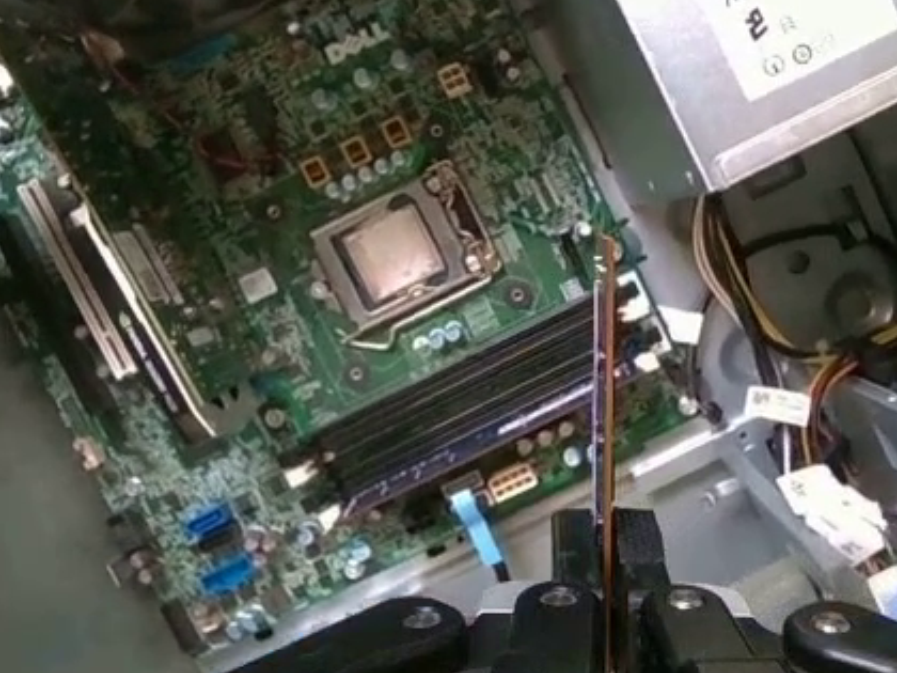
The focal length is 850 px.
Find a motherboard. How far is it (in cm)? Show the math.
Position in the image: (289, 257)
Endpoints: (40, 373), (569, 122)
Span in the image = sqrt((569 - 40)^2 + (373 - 122)^2) = 586 px
Physical span ≈ 24.4 cm
Distance from the camera = focal length * physical span / span in the image = 850 * 24.4 / 586 = 35.4 cm
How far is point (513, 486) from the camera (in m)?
0.346
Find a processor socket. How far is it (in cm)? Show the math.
Position in the image: (394, 257)
Endpoints: (331, 288), (476, 216)
Span in the image = sqrt((476 - 331)^2 + (288 - 216)^2) = 162 px
Physical span ≈ 6.6 cm
Distance from the camera = focal length * physical span / span in the image = 850 * 6.6 / 162 = 34.6 cm
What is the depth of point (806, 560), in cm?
27.7
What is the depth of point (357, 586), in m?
0.366
